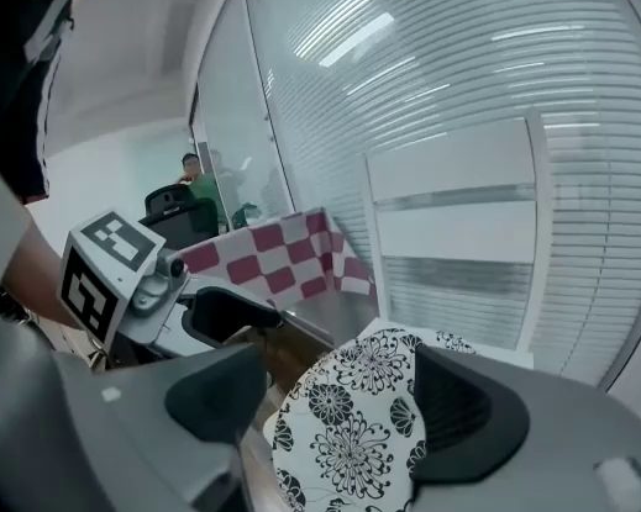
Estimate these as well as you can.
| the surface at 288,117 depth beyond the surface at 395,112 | 250 millimeters |
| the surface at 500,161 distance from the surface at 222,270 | 586 millimeters |
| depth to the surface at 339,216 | 611 millimeters |
